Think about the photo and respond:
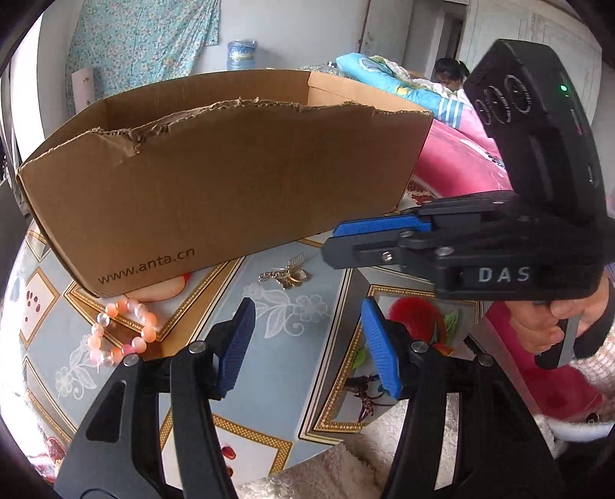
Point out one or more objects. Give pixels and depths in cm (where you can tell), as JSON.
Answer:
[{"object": "table", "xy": [307, 329], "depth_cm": 13.9}, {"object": "big cardboard box", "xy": [215, 184], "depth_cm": 11.8}, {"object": "bead bracelet", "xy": [125, 332]}]

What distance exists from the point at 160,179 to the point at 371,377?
0.158m

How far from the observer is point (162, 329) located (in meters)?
0.121

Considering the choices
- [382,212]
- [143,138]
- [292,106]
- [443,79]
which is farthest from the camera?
[443,79]

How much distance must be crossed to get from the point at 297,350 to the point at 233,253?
82mm

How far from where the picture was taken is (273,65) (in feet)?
5.615

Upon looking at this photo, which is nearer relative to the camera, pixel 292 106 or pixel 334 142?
pixel 292 106

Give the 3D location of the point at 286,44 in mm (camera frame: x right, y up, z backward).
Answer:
(-210, 1853, -1601)

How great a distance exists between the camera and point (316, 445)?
8.9 centimetres

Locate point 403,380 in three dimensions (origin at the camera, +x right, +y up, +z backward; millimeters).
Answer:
(30, -44, -62)

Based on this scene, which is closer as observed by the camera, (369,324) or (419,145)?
(369,324)

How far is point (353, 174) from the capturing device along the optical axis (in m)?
0.169

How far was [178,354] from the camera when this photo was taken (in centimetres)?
6.7

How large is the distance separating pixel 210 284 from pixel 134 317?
6.1cm

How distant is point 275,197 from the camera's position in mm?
148

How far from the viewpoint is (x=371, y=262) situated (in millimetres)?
116

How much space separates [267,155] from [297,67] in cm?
239.0

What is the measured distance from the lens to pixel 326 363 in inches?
4.89
